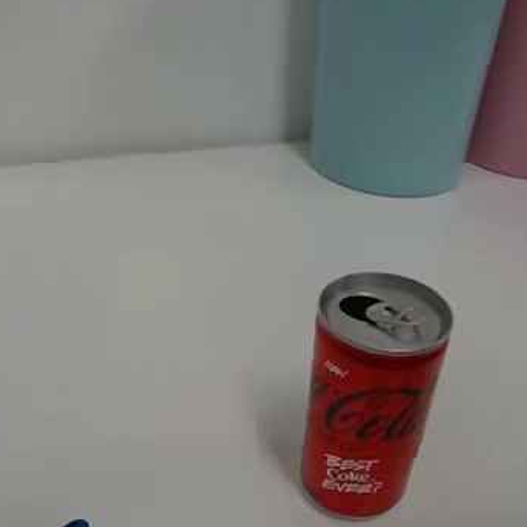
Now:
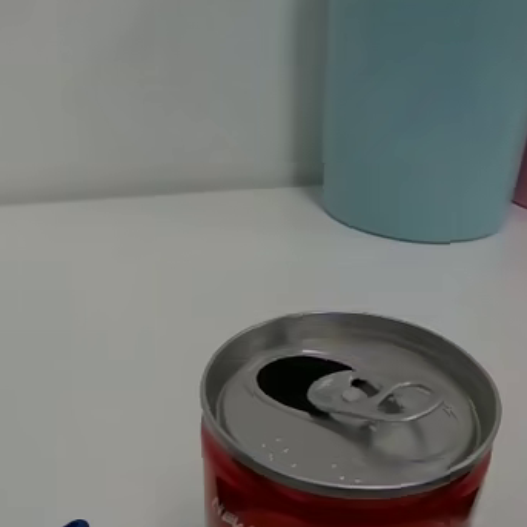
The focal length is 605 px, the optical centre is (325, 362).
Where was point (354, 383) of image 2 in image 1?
[385, 308]
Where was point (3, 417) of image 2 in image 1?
[116, 334]
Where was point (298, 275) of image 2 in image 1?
[301, 226]
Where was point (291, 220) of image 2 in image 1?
[287, 176]
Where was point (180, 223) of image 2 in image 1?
[197, 178]
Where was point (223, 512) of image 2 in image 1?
[331, 366]
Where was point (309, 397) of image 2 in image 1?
[366, 314]
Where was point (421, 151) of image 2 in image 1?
[395, 124]
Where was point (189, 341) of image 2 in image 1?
[230, 279]
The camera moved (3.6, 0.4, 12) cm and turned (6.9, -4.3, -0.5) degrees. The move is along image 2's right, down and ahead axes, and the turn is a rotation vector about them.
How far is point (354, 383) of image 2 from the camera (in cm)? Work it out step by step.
In image 1: (385, 308)
Lens distortion: small
Corrected for the turn = (385, 308) rotated by (-6.9, 4.3, 0.5) degrees = (431, 382)
Shift in x = 431 - 354 = 77 px
Pixels from centre = 431 - 325 = 106 px
Depth = (focal length · move right - pixels from centre · move ahead) / shift = (605 · 3.6 - 106 · 12) / 77 = (2178 - 1272) / 77 = 906 / 77 = 11.8 cm
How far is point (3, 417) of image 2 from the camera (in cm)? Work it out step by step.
In image 1: (116, 334)
Lens distortion: small
Corrected for the turn = (116, 334) rotated by (-6.9, 4.3, 0.5) degrees = (165, 405)
Shift in x = 165 - 3 = 162 px
Pixels from centre = 165 - 325 = -160 px
Depth = (focal length · move right - pixels from centre · move ahead) / shift = (605 · 3.6 - (-160) · 12) / 162 = (2178 - (-1920)) / 162 = 4098 / 162 = 25.3 cm
